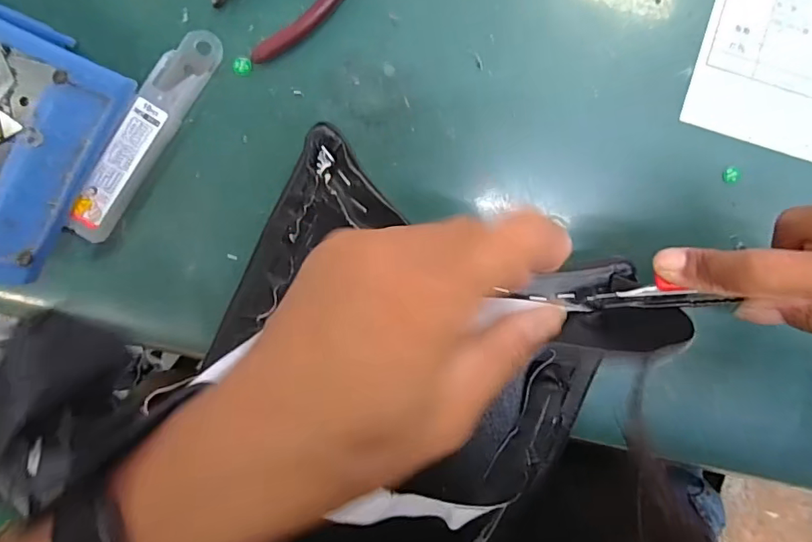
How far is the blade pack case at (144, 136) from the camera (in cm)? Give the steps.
Edges: (209, 31), (77, 235)
Physical span ~ 13.2 cm
Apparent span = sqrt((209 - 77)**2 + (235 - 31)**2) = 243 px
Focal length ~ 490 px
Distance from the camera = focal length * physical span / apparent span = 490 * 13.2 / 243 = 26.6 cm
